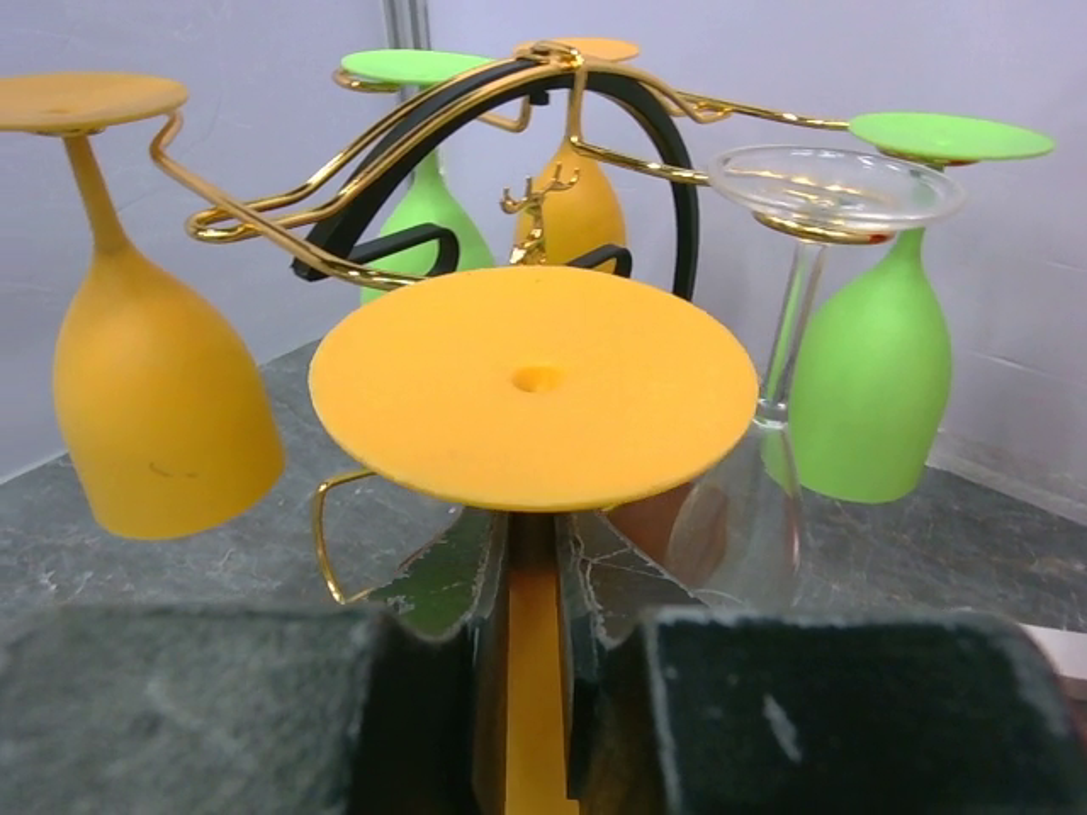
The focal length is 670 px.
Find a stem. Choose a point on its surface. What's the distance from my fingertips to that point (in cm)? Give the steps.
Where the fingertips would meet: pixel (535, 484), depth ≈ 14.9 cm
Stem: pixel (107, 230), depth ≈ 23.6 cm
Ahead = object depth - fingertip depth = 23.6 - 14.9 = 8.7 cm
Right of the fingertips ≈ -15.4 cm
Down from the fingertips ≈ -8.1 cm
Distance = √(ahead² + right² + down²) = √(8.7² + (-15.4)² + (-8.1)²) = 19.5 cm
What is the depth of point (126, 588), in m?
0.410
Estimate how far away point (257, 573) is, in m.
0.420
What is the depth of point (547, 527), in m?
0.116
